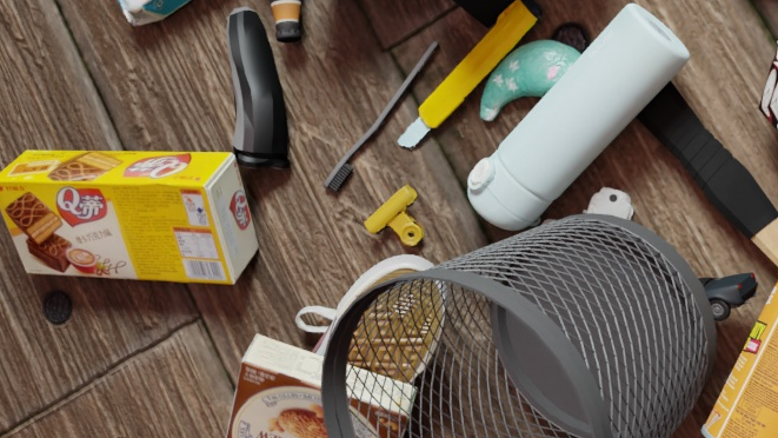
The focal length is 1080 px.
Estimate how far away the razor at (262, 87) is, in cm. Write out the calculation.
Opposite edges: (254, 10), (261, 167)
Physical size parallel to the image plane ~ 14.6 cm
Size in pixels = sqrt((261 - 254)**2 + (167 - 10)**2) = 157 px
Depth = focal length * physical size / size in pixels = 1080 * 14.6 / 157 = 100.4 cm
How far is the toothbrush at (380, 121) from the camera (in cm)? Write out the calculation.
Opposite edges: (438, 43), (328, 191)
Physical size parallel to the image plane ~ 16.8 cm
Size in pixels = sqrt((438 - 328)**2 + (191 - 43)**2) = 184 px
Depth = focal length * physical size / size in pixels = 1080 * 16.8 / 184 = 98.6 cm
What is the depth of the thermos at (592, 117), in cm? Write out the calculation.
Opposite edges: (664, 24), (484, 219)
Physical size parallel to the image plane ~ 21.5 cm
Size in pixels = sqrt((664 - 484)**2 + (219 - 24)**2) = 265 px
Depth = focal length * physical size / size in pixels = 1080 * 21.5 / 265 = 87.6 cm
